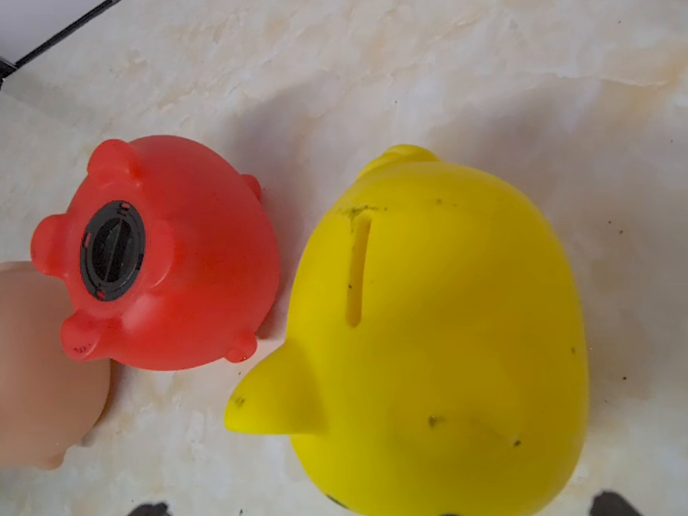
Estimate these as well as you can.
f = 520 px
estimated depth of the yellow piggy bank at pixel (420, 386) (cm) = 13.0
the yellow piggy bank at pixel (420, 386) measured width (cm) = 9.7
